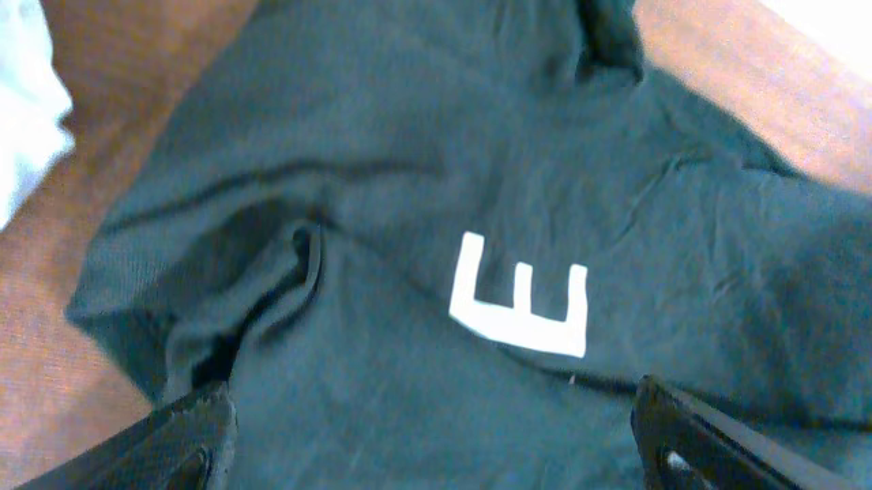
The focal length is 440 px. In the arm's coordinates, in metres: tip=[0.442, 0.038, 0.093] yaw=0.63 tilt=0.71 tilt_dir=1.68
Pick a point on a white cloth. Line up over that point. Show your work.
White cloth: at (34, 95)
Where the gripper would land: (341, 356)
Offset right in the image ≈ -0.107 m
Offset up in the image ≈ 0.086 m
Image right, in the arm's axes = (cos(yaw), sin(yaw)) = (cos(0.63), sin(0.63)) = (0.808, 0.589)
Image up, in the arm's axes = (-sin(yaw), cos(yaw)) = (-0.589, 0.808)
Move = offset right × image right + offset up × image up = -0.107 × (0.808, 0.589) + 0.086 × (-0.589, 0.808) = (-0.137, 0.006) m
Goal = tip + move = (0.442, 0.038) + (-0.137, 0.006) = (0.305, 0.044) m
Length of the move = √((-0.137)² + 0.006²) = 0.137 m
Lined up before moving (within 0.02 m)? 0.137 ≥ 0.02, so no
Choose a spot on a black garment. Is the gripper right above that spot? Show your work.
Black garment: at (395, 124)
Where the gripper would land: (341, 356)
Offset right in the image ≈ 0.022 m
Offset up in the image ≈ 0.109 m
Image right, in the arm's axes = (cos(yaw), sin(yaw)) = (cos(0.63), sin(0.63)) = (0.808, 0.589)
Image up, in the arm's axes = (-sin(yaw), cos(yaw)) = (-0.589, 0.808)
Move = offset right × image right + offset up × image up = 0.022 × (0.808, 0.589) + 0.109 × (-0.589, 0.808) = (-0.046, 0.101) m
Goal = tip + move = (0.442, 0.038) + (-0.046, 0.101) = (0.396, 0.139) m
Length of the move = √((-0.046)² + 0.101²) = 0.111 m
Lined up (within 0.02 m)? 0.111 ≥ 0.02, so no
